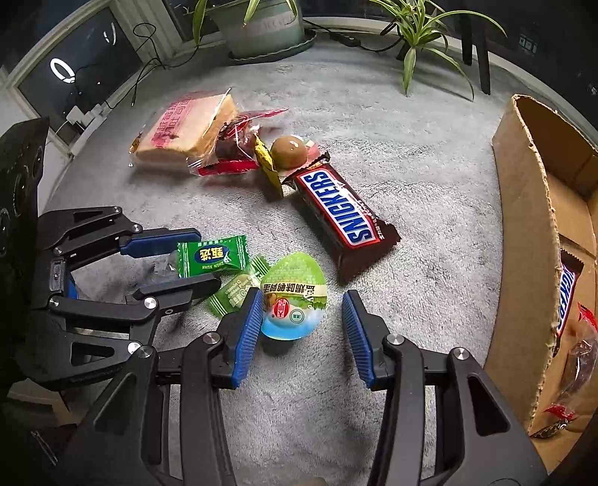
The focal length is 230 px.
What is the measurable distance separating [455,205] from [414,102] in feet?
0.404

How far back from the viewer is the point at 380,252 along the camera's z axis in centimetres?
12.8

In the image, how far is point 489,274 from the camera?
110mm

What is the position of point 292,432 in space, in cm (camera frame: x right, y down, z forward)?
(-0.4, 11.4, 9.8)

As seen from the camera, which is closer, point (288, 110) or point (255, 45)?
point (288, 110)

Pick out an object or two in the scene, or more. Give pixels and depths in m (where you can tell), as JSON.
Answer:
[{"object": "cardboard box", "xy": [523, 232]}, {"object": "round green jelly cup", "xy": [293, 299], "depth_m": 0.111}, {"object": "red-wrapped snack", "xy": [576, 366]}]

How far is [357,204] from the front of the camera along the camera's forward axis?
12.8 cm

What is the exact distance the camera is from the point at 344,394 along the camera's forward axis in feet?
0.340

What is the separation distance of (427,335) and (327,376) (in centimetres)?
6.1

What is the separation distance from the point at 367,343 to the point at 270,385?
0.073 metres

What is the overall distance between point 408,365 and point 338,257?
0.269 feet

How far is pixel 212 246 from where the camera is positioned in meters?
0.142

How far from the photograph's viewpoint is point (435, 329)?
107 millimetres

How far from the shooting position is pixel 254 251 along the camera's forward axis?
0.490 feet

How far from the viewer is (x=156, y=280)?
0.156m

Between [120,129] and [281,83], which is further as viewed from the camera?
[120,129]

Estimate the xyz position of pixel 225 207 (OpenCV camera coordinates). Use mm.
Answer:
(-57, -23, 169)

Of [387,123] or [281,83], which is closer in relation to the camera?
[387,123]
